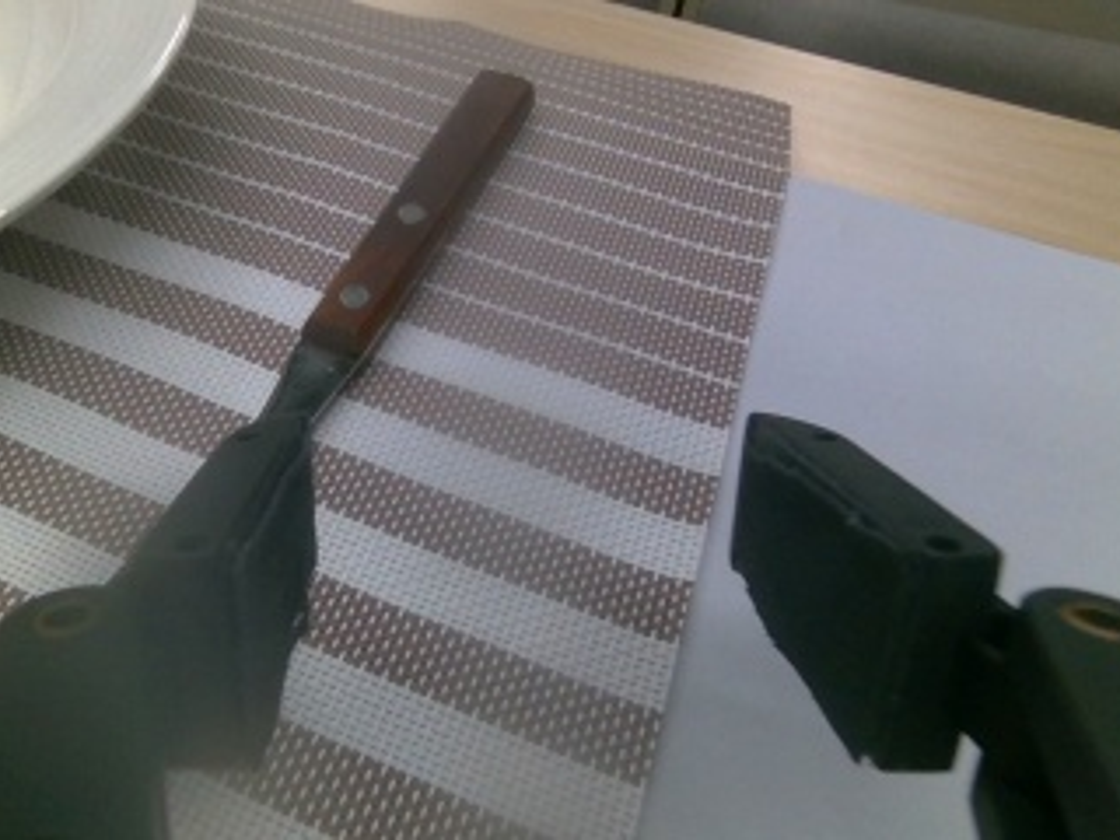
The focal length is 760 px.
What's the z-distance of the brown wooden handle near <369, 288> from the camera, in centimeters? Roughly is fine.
approximately 15 centimeters
